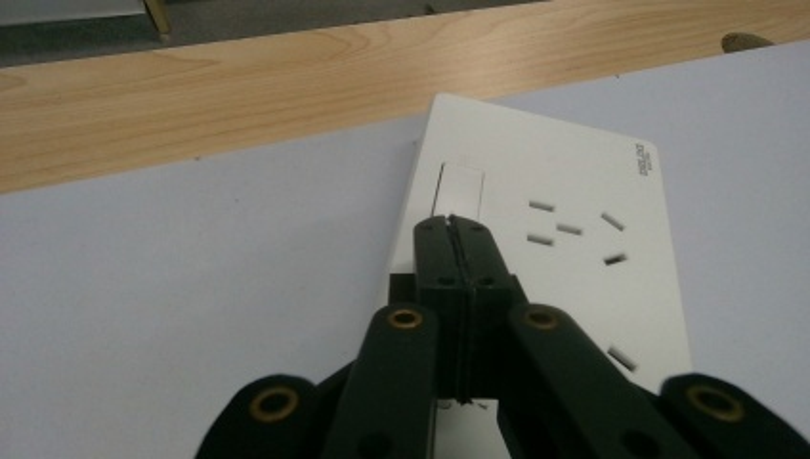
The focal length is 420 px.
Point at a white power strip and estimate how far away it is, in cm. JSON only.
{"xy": [554, 180], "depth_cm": 13.7}
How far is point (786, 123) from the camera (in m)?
0.21
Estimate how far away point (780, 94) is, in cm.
22.0
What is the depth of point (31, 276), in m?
0.13
